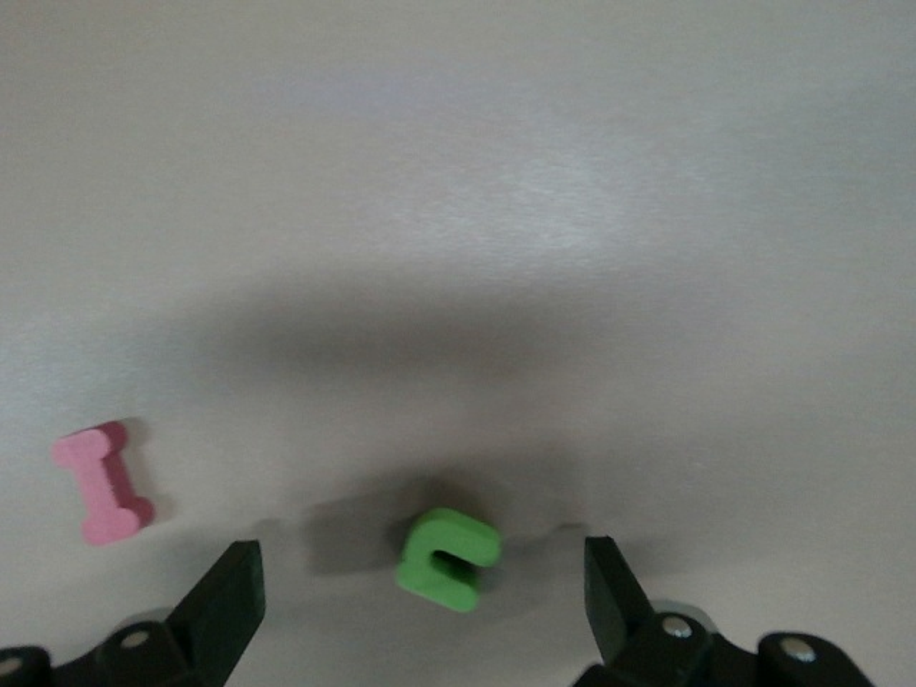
[INFO] the small green letter left/right from fingers (centimetres): right: 0.6
